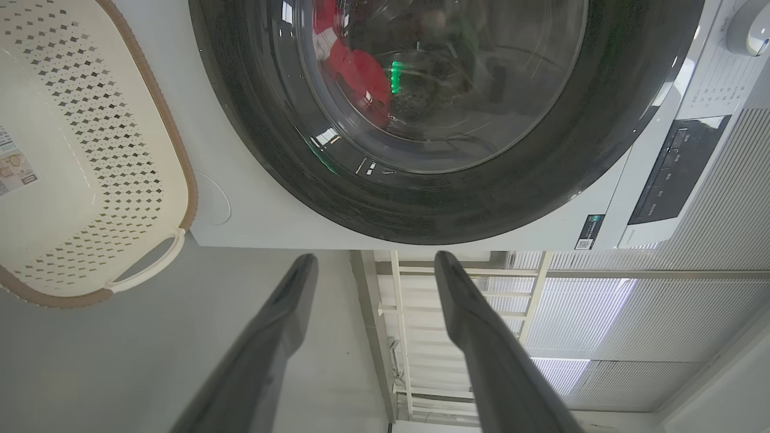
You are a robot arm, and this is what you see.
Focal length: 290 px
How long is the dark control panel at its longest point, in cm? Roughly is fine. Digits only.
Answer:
14
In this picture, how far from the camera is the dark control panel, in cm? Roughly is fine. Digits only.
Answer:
35
